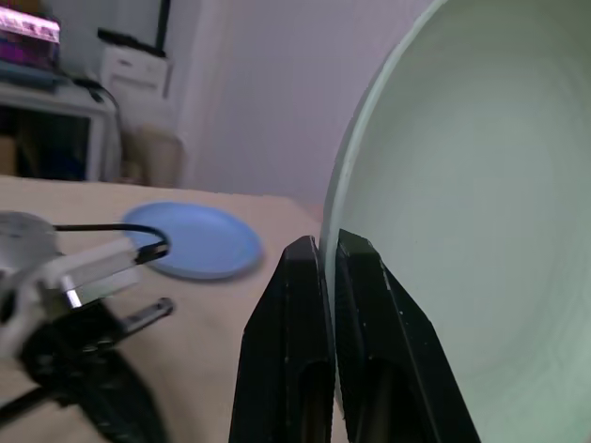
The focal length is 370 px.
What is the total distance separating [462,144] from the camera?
0.13m

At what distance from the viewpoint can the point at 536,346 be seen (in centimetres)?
15.8

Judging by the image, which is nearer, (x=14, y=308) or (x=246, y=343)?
(x=246, y=343)

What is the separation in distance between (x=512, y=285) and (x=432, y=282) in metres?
0.05

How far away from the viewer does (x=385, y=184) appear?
0.368ft

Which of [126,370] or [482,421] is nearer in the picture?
[482,421]

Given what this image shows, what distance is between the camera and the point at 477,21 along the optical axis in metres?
0.11

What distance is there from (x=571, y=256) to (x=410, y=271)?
8.8cm

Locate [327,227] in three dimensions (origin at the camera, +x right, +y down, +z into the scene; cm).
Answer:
(0.7, 0.1, 8.3)

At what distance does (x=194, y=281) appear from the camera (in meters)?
0.45

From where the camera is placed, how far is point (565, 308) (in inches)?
6.33

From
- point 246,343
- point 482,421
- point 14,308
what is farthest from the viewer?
point 14,308

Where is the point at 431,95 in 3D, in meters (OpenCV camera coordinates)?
(0.042, -0.039, 0.114)

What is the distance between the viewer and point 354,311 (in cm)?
6.8

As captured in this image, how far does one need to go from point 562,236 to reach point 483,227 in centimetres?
4.7

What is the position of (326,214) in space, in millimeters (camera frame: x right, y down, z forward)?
(7, -2, 84)

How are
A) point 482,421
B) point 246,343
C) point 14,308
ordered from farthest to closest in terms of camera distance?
point 14,308
point 482,421
point 246,343

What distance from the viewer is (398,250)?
0.12 meters

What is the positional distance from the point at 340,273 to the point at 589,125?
0.14 metres

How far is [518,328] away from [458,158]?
0.08 m

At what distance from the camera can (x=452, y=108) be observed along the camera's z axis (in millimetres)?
120

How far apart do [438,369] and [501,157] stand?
0.10 m

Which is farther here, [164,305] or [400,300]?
[164,305]
